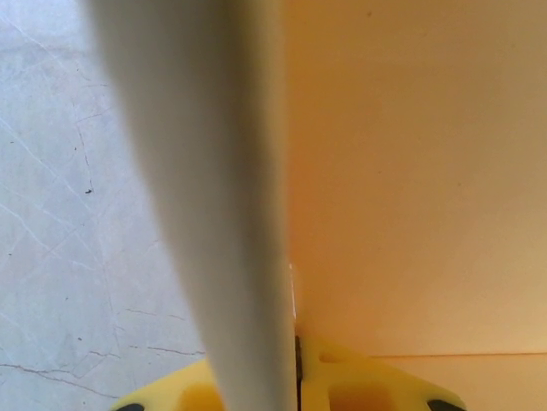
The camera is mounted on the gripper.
foreground pick, the spot at pixel (108, 131) vs the spot at pixel (63, 389) ... The spot at pixel (63, 389)
foreground pick, the spot at pixel (136, 407) vs the spot at pixel (105, 69) ... The spot at pixel (136, 407)
estimated depth of the spot at pixel (83, 172) ... 12.8 cm
the spot at pixel (125, 155) z-depth ... 12.8 cm
the spot at pixel (66, 105) depth estimate ... 13.6 cm
